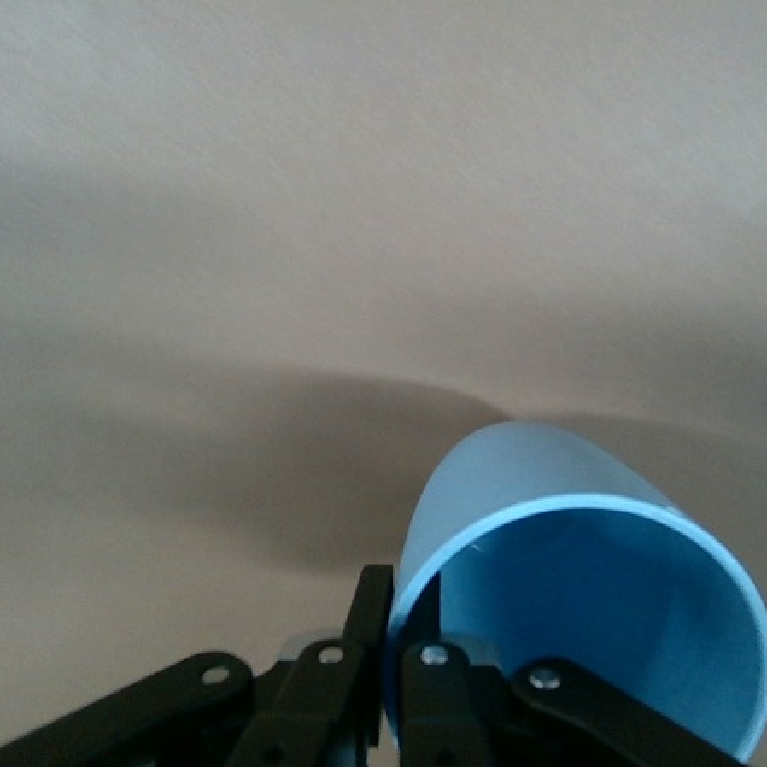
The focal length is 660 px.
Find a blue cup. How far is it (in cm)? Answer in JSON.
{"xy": [562, 557], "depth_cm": 22.4}
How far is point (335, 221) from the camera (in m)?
0.22
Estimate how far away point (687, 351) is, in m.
0.24
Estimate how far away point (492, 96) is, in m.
0.21
